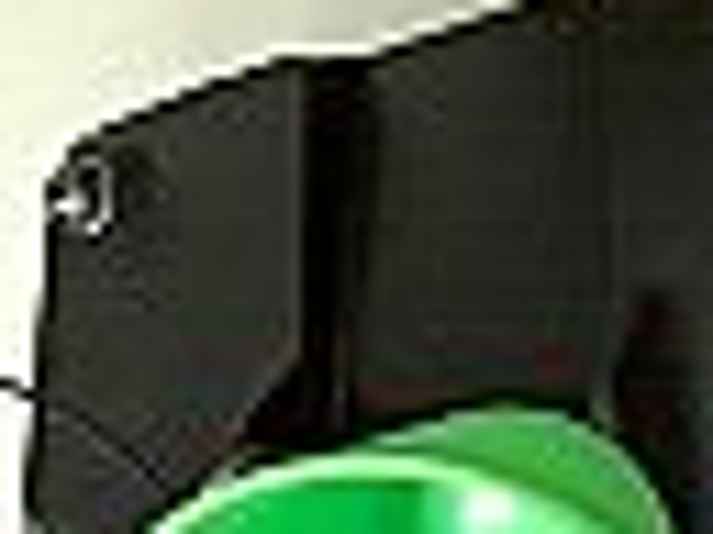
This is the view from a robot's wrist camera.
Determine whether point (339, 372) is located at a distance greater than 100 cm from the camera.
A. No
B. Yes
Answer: A
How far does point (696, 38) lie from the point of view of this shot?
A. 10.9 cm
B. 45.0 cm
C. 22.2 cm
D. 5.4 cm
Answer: B
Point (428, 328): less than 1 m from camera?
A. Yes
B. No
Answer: A
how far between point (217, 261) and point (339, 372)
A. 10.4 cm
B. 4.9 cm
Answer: A
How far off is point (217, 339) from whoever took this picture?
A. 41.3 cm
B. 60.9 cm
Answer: B
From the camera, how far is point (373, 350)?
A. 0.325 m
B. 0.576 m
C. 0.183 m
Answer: B
